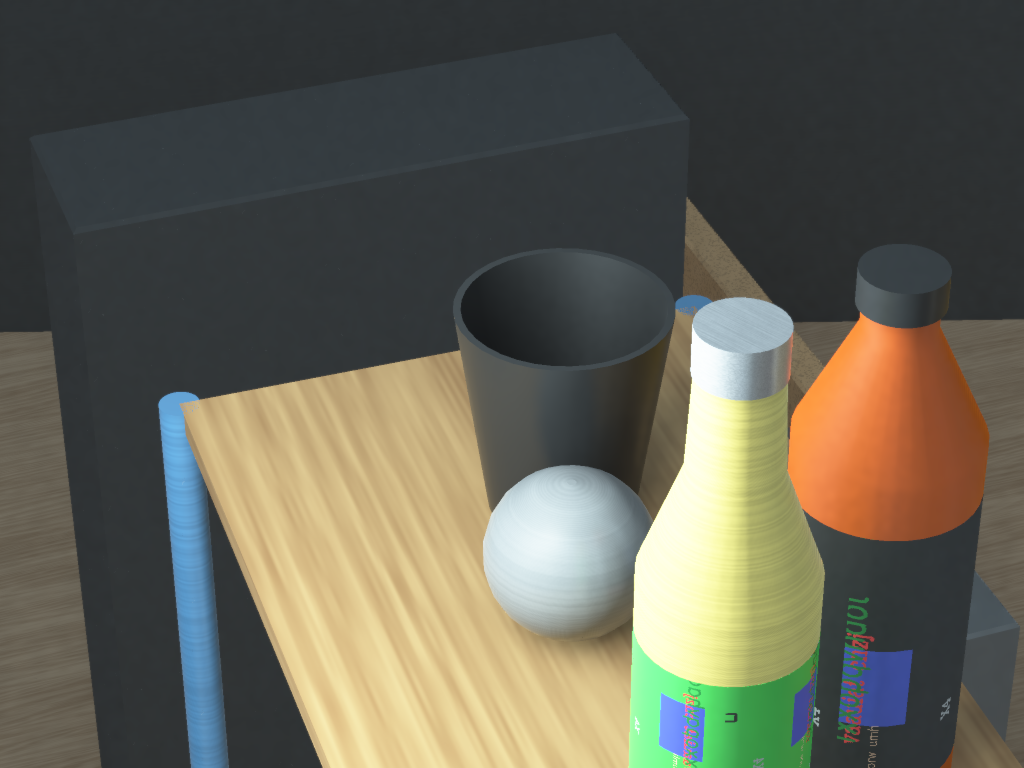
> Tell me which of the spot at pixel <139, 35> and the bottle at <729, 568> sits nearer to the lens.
bottle at <729, 568>
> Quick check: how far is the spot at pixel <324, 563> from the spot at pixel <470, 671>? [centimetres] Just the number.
8.8
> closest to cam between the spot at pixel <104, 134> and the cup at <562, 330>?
cup at <562, 330>
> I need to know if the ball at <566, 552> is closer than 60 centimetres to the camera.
no
